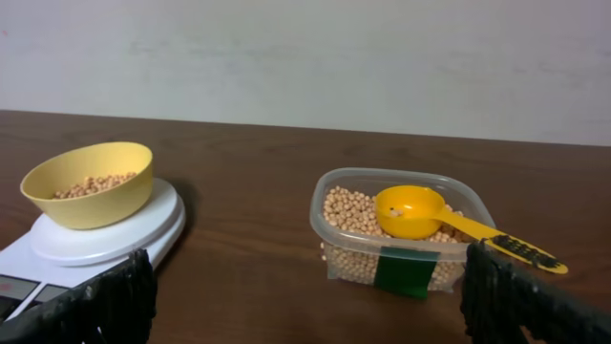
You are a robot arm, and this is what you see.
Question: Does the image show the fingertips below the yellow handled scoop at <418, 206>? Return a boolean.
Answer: true

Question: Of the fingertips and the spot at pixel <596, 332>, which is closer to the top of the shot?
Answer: the fingertips

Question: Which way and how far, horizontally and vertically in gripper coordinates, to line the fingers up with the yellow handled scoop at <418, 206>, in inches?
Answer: right 4.6 / down 3.6

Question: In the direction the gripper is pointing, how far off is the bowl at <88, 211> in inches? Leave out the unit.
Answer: 6.5

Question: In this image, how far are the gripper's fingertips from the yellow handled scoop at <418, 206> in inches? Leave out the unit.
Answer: 9.7

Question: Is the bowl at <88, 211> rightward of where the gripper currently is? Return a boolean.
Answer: false

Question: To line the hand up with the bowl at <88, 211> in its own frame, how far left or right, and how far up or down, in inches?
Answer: left 7.7 / down 3.1

